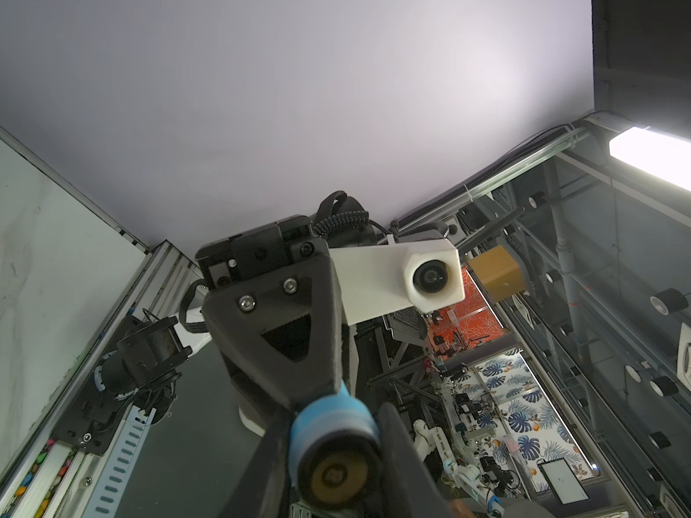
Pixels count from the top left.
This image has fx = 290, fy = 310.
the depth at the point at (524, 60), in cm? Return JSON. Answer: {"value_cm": 54.7}
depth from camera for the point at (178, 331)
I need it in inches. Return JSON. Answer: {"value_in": 17.1}
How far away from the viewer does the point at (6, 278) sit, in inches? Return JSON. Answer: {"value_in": 15.6}
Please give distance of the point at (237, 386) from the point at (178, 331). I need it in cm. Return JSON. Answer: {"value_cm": 35.3}
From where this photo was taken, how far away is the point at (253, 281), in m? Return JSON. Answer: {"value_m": 0.141}
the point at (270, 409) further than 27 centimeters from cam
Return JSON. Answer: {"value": false}
